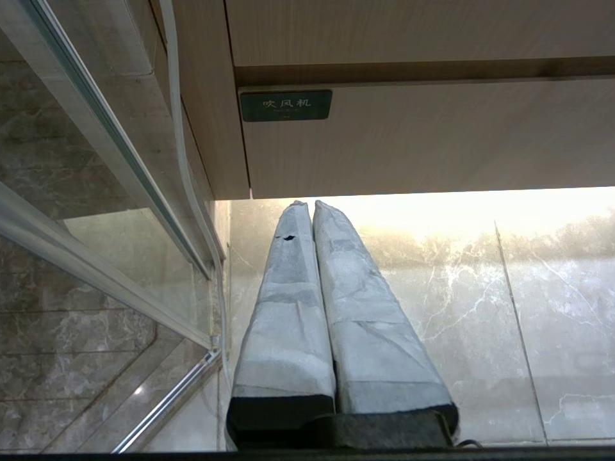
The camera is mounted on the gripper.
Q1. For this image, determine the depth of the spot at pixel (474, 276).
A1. Around 35.3in.

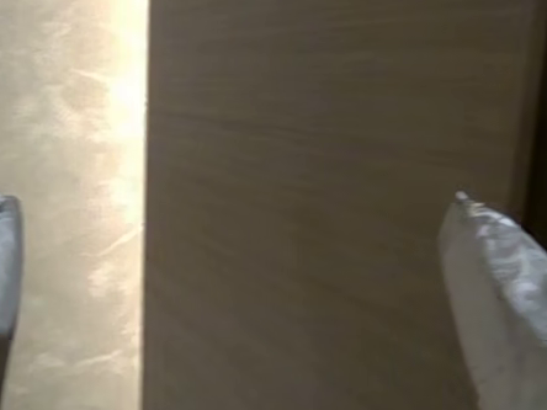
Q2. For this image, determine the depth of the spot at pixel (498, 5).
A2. Around 7.9in.

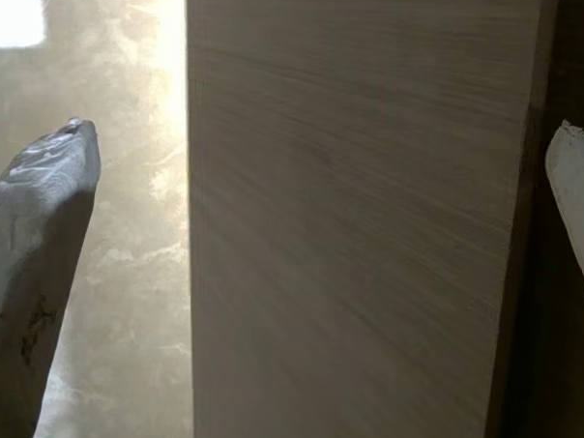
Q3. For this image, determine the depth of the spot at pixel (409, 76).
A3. Around 6.8in.

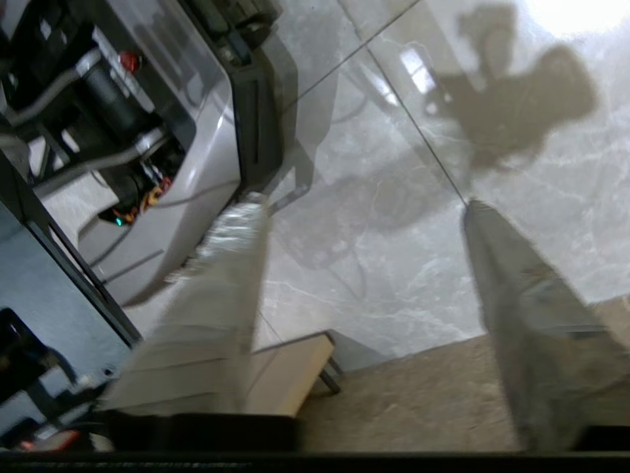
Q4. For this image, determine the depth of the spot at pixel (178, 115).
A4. Around 24.0in.

